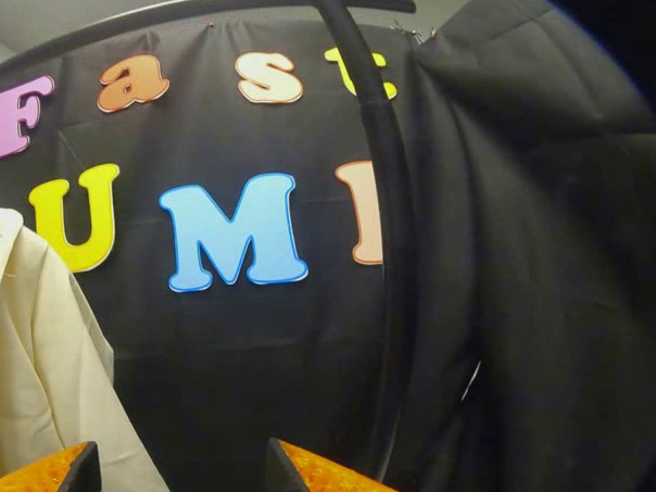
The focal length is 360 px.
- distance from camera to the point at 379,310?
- 0.906 m
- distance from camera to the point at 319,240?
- 0.876 m
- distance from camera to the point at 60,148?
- 0.744 m
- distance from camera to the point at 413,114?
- 1.003 m
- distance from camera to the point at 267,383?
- 0.813 m
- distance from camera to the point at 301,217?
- 0.871 m
